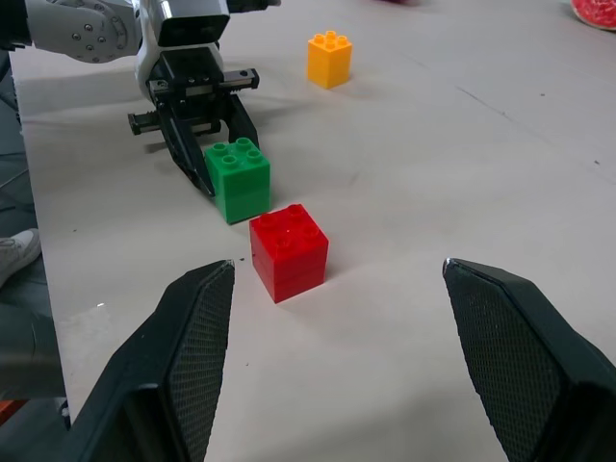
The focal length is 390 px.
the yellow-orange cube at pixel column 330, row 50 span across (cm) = 4.1
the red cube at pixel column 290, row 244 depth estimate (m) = 0.187
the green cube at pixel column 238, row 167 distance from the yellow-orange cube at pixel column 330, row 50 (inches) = 7.4
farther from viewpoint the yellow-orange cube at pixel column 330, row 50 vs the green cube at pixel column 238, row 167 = yellow-orange cube
